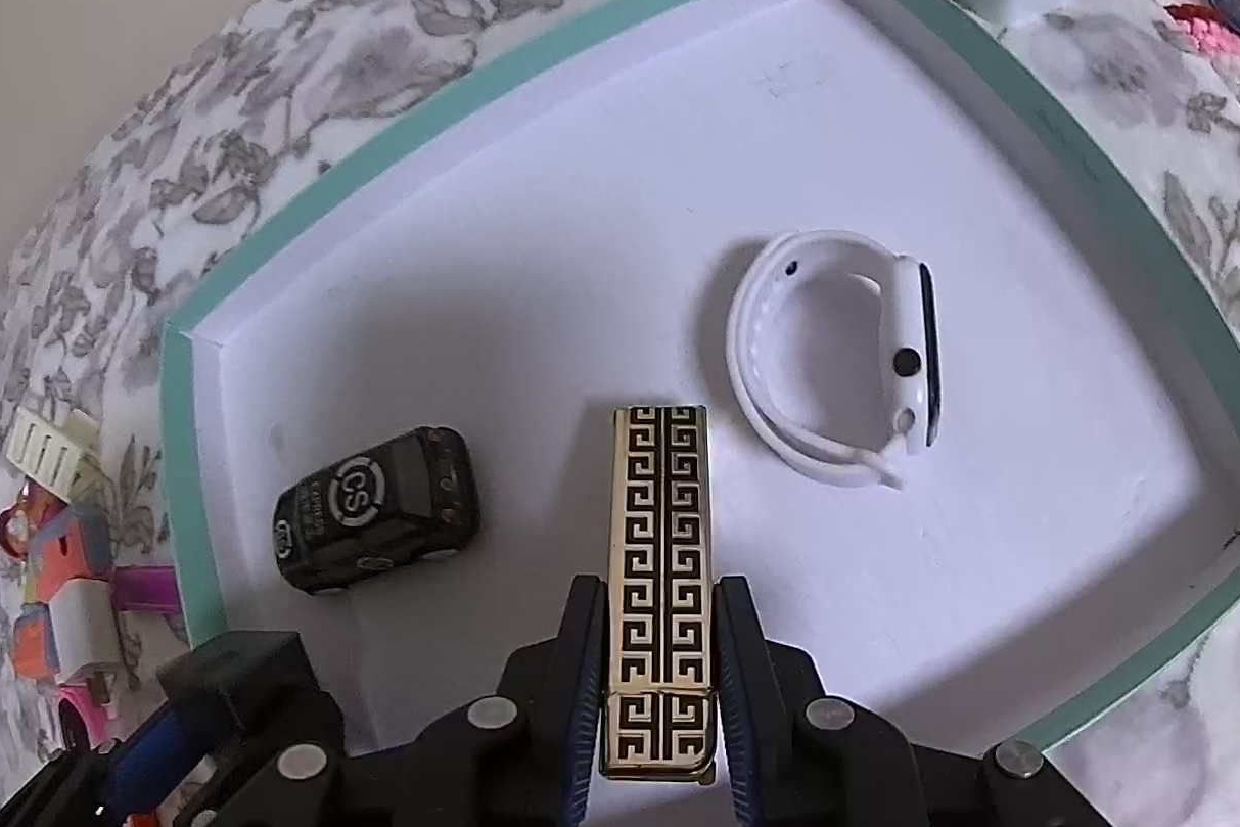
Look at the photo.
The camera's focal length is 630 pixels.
The slim gold-and-black key-patterned case width? Answer: 2.0 cm
Can you measure the white plastic smartwatch at [909, 357] to the slim gold-and-black key-patterned case at [659, 583]? Answer: 6.5 cm
Camera-to-slim gold-and-black key-patterned case range? Answer: 11.9 cm
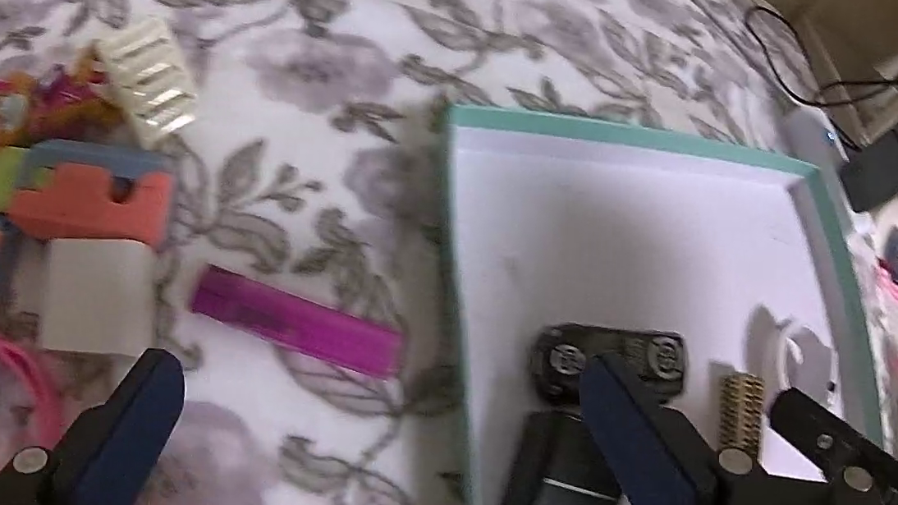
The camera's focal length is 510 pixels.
The purple bar width? Answer: 1.9 cm
Can you measure the white charger block at [100, 305] to the purple bar at [296, 323]? Answer: 7.2 cm
Camera-to-black rectangular plug adapter at [561, 498] range? Answer: 14.6 cm
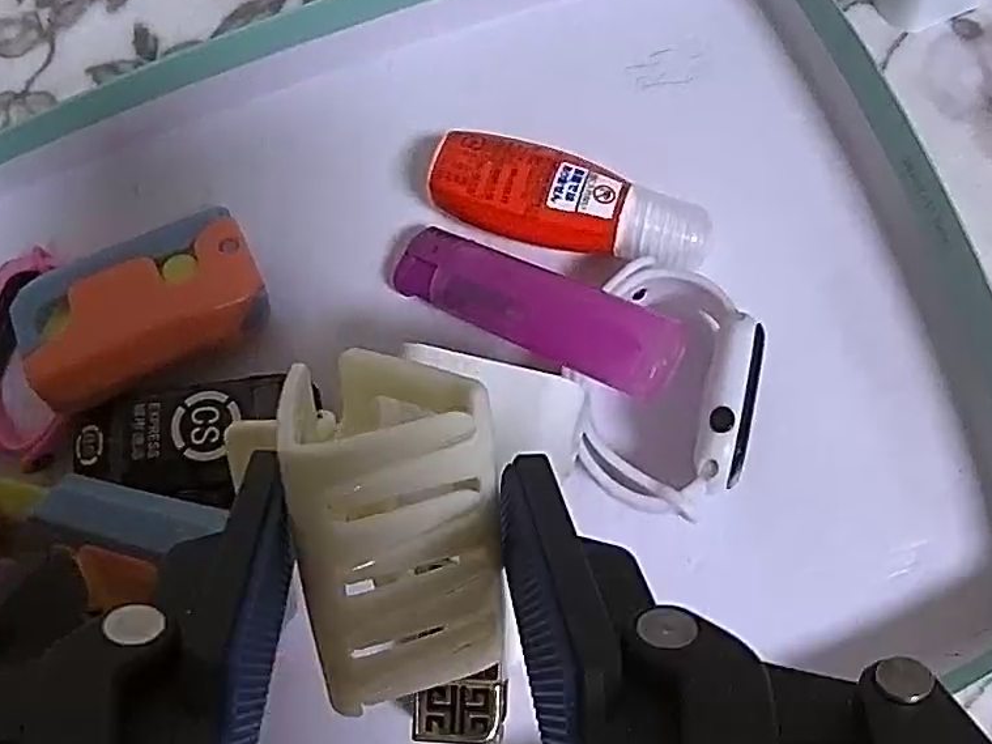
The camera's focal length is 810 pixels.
The orange glue bottle width? Answer: 2.4 cm
Can you measure the purple lighter at [560, 319] to the orange glue bottle at [516, 188]? Answer: 4.1 cm
Camera-to-orange glue bottle range? Answer: 20.6 cm
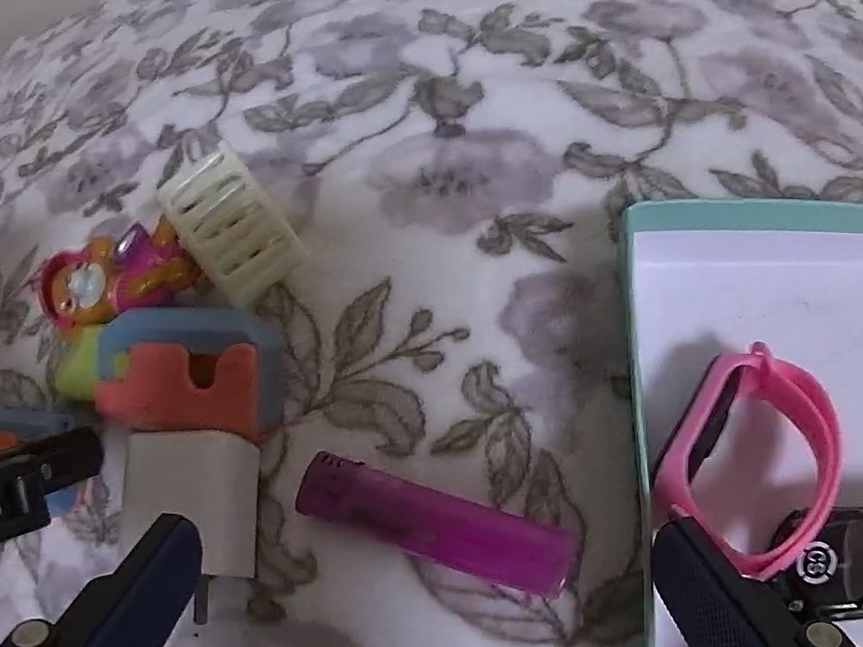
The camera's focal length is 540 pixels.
Can you measure the purple lighter at [502, 548] to the pink wristband at [762, 377]? Answer: 8.9 cm
Camera-to-pink wristband range? Answer: 13.5 cm
